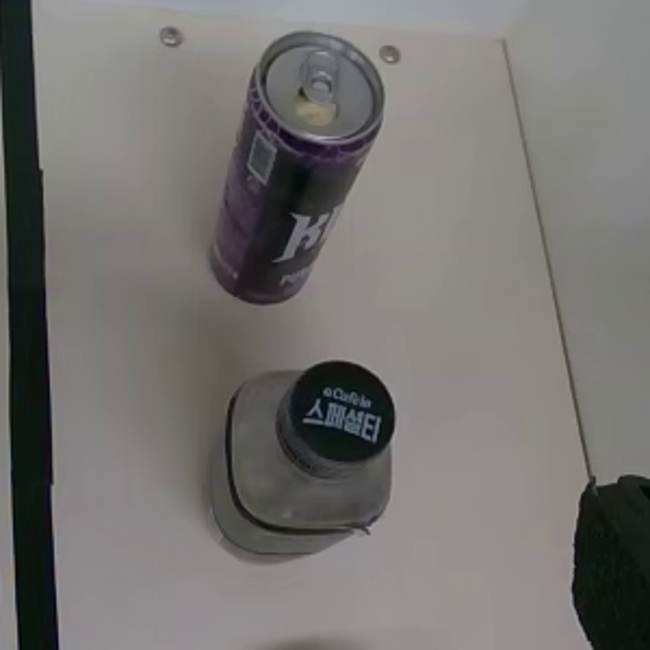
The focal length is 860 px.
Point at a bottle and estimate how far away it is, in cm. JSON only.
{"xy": [304, 460], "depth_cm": 29.8}
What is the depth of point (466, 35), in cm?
57.4
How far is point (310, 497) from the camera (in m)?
0.322
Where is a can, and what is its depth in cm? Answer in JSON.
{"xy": [313, 113], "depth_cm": 34.6}
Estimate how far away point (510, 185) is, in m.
0.550
